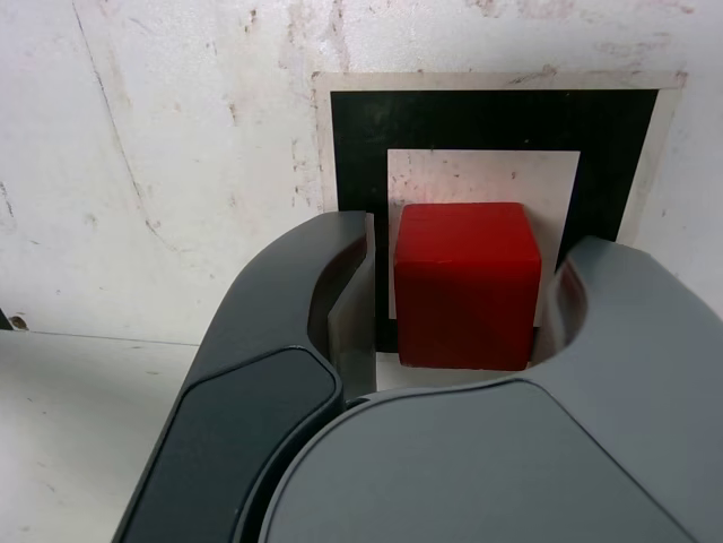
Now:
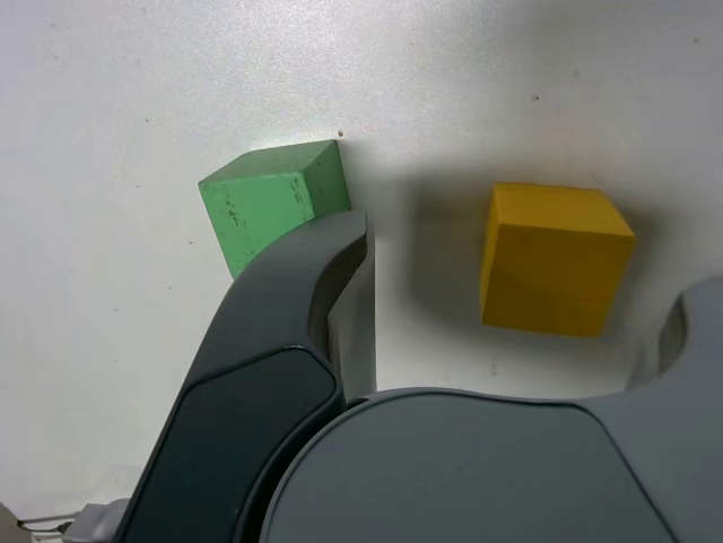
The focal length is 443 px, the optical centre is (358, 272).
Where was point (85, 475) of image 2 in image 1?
out of view
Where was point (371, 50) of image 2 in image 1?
out of view
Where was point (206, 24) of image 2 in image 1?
out of view
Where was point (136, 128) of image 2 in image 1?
out of view
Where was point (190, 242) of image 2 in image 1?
out of view
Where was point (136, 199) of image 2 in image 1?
out of view
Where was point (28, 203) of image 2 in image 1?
out of view
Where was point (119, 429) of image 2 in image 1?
out of view
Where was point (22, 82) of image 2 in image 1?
out of view
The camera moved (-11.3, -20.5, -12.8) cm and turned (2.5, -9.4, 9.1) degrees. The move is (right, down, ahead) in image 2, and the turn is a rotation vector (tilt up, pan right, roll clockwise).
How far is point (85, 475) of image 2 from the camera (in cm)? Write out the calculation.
Same point in image 1: out of view, so can't triangulate
Estimated depth ≈ 35.1 cm
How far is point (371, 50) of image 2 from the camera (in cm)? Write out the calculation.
Same point in image 1: out of view, so can't triangulate
Estimated depth ≈ 14.9 cm
